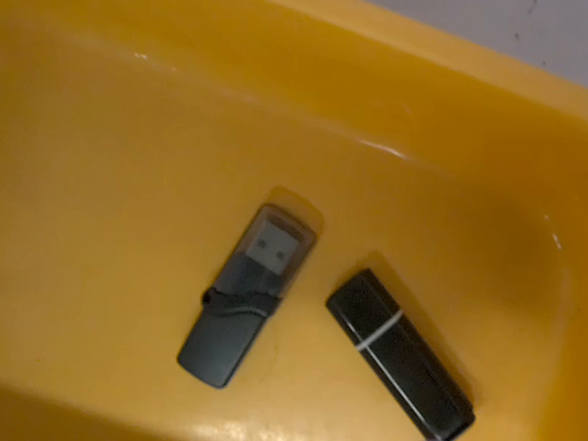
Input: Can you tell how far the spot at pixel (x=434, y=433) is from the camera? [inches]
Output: 5.7 inches.
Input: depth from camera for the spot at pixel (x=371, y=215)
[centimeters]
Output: 15.7 centimeters.
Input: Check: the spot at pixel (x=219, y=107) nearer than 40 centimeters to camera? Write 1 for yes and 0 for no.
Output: 1
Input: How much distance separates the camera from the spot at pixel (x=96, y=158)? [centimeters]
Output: 17.7 centimeters.
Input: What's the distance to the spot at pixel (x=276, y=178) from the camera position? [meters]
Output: 0.164 meters.
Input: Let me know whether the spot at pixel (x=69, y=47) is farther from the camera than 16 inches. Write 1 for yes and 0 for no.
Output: 0
